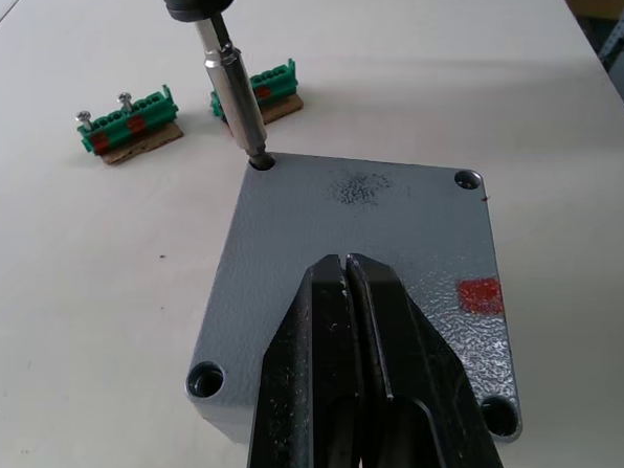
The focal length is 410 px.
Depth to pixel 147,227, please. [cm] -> It's roughly 18.3 cm from the lens.
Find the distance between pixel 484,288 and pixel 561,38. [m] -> Just about 0.244 m.
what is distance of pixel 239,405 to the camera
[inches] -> About 3.4 in.
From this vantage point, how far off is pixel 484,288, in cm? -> Around 10.5 cm.
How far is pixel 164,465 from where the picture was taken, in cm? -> I'd say 13.0 cm.
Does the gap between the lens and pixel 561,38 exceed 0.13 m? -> yes
